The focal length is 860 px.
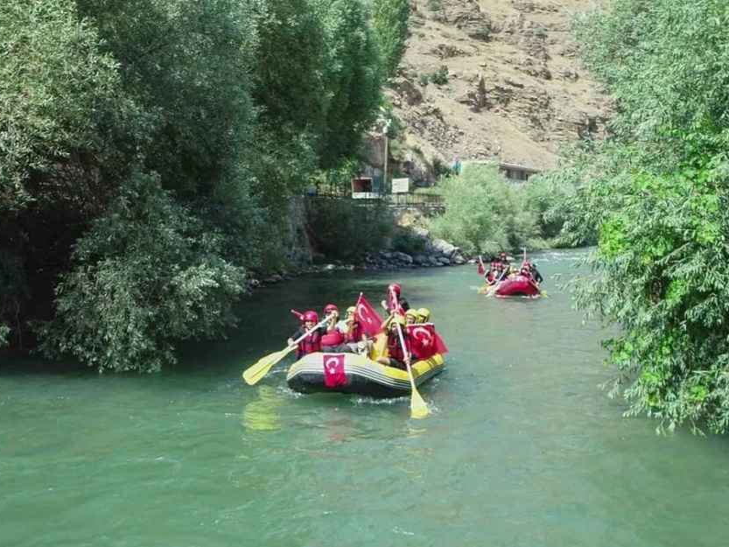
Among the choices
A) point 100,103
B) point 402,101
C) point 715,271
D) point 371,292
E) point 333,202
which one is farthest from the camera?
point 402,101

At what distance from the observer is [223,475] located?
1014cm

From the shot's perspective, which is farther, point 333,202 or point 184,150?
point 333,202

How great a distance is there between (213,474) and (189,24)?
34.5 ft

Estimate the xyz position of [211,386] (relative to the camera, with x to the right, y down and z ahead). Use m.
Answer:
(-2.65, 1.95, 14.72)

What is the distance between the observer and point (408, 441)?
11.7m

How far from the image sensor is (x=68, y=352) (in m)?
16.6

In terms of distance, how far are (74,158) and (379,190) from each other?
3823 centimetres

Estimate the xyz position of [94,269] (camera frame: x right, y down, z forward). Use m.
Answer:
(-4.96, -0.06, 15.53)

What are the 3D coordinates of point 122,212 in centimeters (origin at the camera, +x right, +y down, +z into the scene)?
(-443, -112, 1550)

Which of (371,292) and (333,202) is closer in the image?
(371,292)

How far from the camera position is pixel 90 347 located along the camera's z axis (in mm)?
16057

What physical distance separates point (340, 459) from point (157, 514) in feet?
8.97

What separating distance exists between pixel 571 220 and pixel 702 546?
16.0 ft

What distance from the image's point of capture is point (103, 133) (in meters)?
15.6

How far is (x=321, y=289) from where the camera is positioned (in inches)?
1177

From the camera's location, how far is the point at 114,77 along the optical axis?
1461 cm

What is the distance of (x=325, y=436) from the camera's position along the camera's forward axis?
1190cm

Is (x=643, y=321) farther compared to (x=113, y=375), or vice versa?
(x=113, y=375)

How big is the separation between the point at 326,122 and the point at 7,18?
20.0 metres

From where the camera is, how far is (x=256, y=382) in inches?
590

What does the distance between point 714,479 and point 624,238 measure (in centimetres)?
293

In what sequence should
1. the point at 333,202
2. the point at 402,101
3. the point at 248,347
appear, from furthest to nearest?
the point at 402,101, the point at 333,202, the point at 248,347
